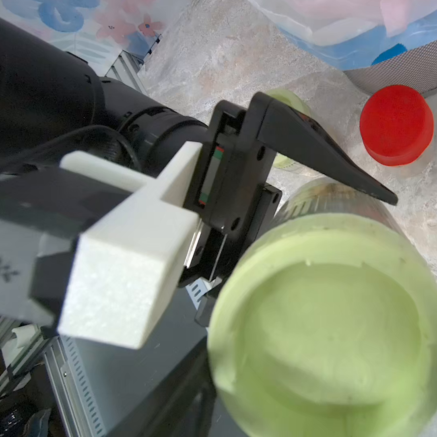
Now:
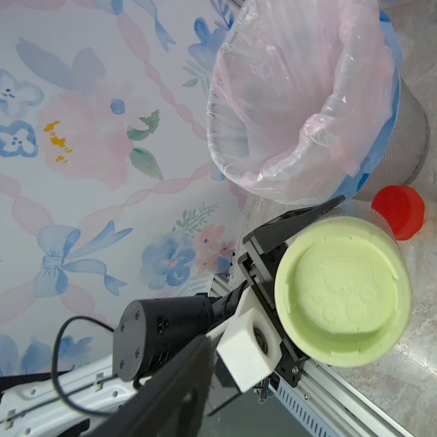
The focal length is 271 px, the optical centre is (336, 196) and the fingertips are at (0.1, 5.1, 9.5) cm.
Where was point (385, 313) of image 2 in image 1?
[397, 384]
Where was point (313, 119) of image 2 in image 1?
out of view
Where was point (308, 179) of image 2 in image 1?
out of view
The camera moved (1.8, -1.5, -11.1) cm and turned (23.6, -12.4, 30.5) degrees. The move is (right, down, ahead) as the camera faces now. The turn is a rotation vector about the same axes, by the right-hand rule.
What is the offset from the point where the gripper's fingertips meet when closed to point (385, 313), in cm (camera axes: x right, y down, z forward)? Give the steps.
Match in image 1: (397, 384)
Lens distortion: small
Without the rotation = (397, 384) rotated by (-23.6, 12.4, -30.5) degrees = (715, 548)
Disparity in x = 715 - 385 = 330 px
Pixels from centre = 715 - 336 = 379 px
Depth = (focal length * move right - pixels from centre * move ahead) / disparity = (271 * 1.8 - 379 * (-11.1)) / 330 = (487.8 - (-4206.9)) / 330 = 4694.7 / 330 = 14.2 cm
Right of the camera ≈ 2.6 cm
Down from the camera ≈ 5.7 cm
From the fingertips = (right, down, depth) - fingertips = (2.6, 5.7, 14.2) - (0.1, 5.1, 9.5) = (2.5, 0.6, 4.7) cm
If I closed now, would that point be between the fingertips? no
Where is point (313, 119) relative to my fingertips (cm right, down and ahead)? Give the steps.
Match in image 1: out of view, so can't triangulate
Estimated depth ≈ 25.7 cm
Right of the camera ≈ -2.2 cm
Down from the camera ≈ -6.8 cm
From the fingertips = (right, down, depth) - fingertips = (-2.2, -6.8, 25.7) - (0.1, 5.1, 9.5) = (-2.3, -11.9, 16.2) cm
If I closed now, would that point be between the fingertips? no
